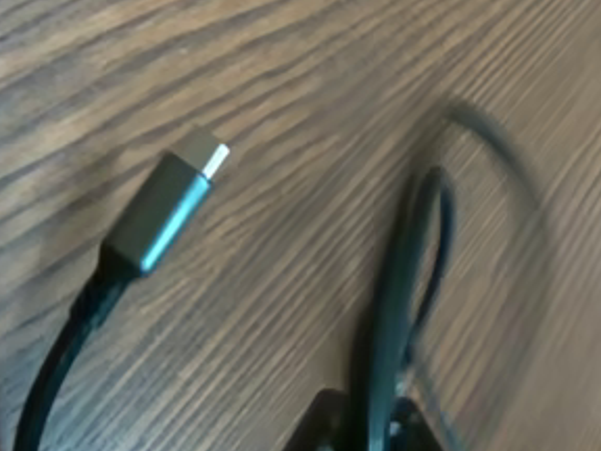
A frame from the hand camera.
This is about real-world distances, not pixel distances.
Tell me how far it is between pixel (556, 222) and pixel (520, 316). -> 5.4 cm
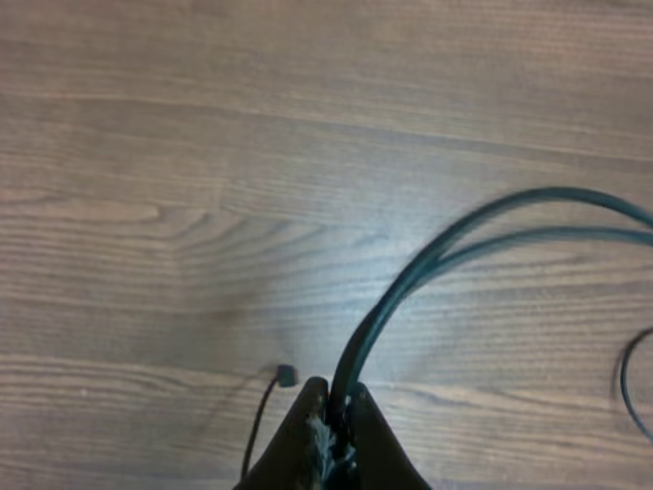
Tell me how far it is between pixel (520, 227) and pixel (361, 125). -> 16.6 cm
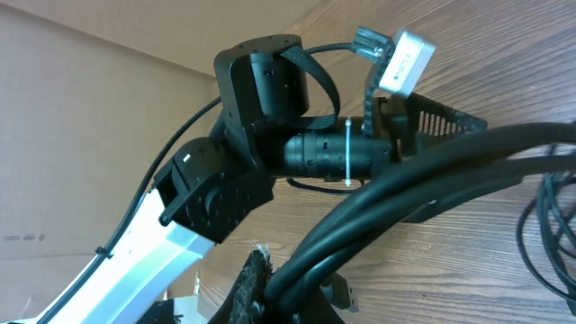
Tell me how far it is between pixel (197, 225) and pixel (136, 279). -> 6.6 cm
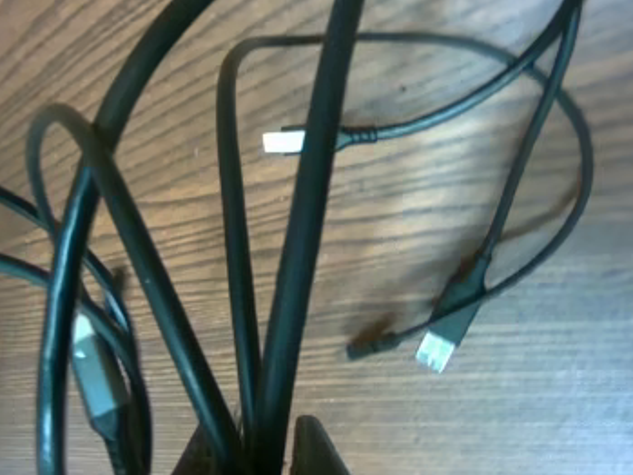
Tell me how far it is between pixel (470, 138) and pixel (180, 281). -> 15.9 cm
